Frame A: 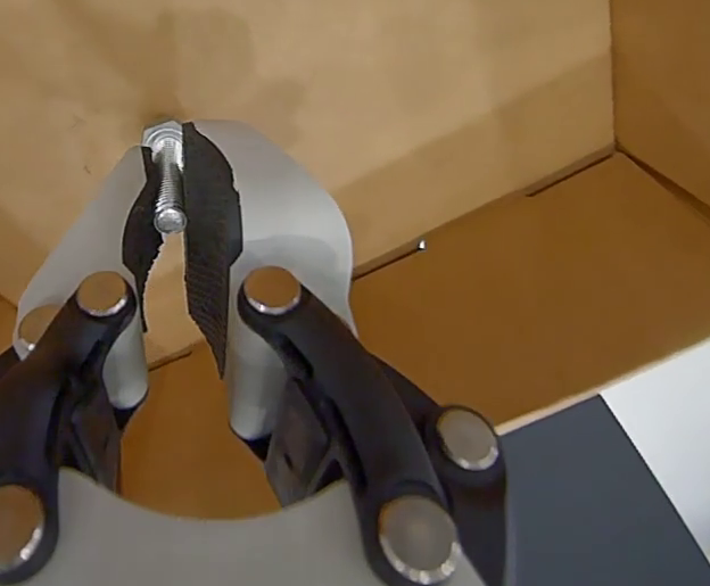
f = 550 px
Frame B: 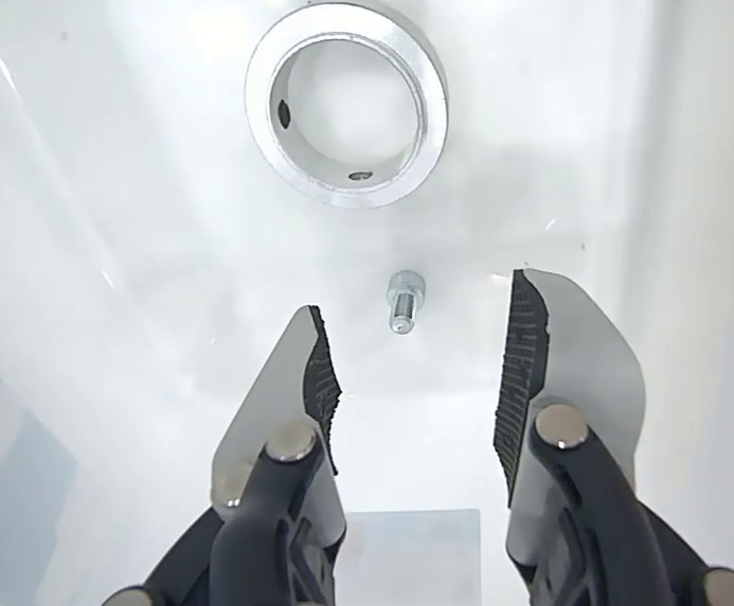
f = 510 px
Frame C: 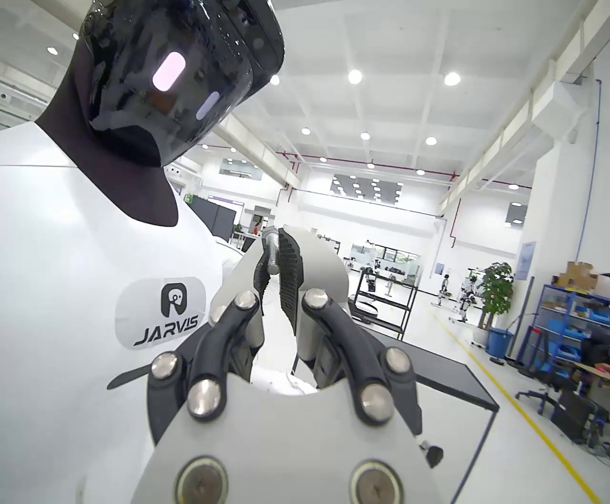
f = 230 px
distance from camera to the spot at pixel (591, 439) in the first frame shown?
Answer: 32.4in.
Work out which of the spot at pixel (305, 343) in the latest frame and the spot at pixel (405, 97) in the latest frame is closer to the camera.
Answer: The spot at pixel (305, 343) in the latest frame.
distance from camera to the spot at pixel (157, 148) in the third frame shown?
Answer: 10.3in.
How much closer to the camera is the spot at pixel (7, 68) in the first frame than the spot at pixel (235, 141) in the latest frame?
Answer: 228.6in.
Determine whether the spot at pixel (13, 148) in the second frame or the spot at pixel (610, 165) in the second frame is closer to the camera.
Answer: The spot at pixel (610, 165) in the second frame.
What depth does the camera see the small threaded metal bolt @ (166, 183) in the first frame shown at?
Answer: 4.6in.
